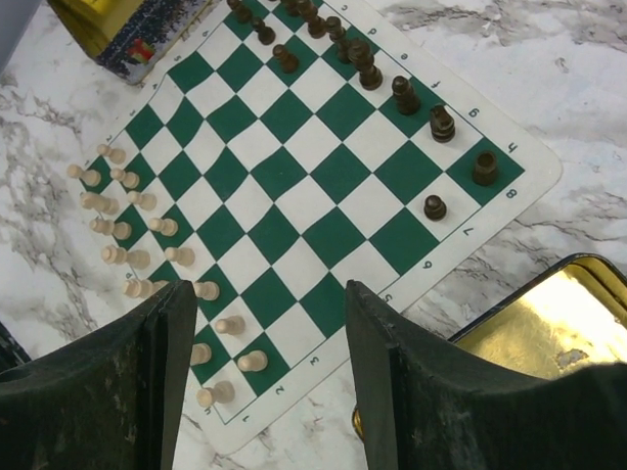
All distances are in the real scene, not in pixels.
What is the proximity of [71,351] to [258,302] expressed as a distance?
0.912ft

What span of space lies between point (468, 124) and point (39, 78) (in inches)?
19.33

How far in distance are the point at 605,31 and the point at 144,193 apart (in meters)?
0.390

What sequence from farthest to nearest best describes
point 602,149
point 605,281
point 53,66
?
point 53,66 > point 602,149 > point 605,281

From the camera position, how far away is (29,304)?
453 millimetres

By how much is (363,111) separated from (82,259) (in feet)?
1.024

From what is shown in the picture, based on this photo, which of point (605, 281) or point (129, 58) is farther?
point (129, 58)

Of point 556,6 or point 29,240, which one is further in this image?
point 29,240

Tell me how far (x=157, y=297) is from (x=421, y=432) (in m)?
0.084

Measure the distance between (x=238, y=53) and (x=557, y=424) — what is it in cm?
42.5

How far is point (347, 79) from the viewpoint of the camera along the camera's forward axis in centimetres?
36.8

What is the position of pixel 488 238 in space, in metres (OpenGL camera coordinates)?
(0.119, -0.002, -0.311)

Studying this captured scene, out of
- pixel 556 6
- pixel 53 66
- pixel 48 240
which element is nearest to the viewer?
pixel 556 6

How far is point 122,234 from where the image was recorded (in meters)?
0.415

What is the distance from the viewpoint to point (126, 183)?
42.3 centimetres

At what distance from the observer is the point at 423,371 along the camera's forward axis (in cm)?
7.4

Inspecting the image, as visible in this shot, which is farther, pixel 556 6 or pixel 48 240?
pixel 48 240

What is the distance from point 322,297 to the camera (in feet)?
1.127

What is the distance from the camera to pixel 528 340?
29.0 cm

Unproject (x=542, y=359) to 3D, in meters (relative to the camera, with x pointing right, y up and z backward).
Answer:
(0.143, -0.078, -0.287)

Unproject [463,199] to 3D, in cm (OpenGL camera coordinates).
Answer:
(10.6, 2.5, -32.1)

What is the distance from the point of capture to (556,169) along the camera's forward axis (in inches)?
11.99

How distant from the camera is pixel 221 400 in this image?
358 millimetres
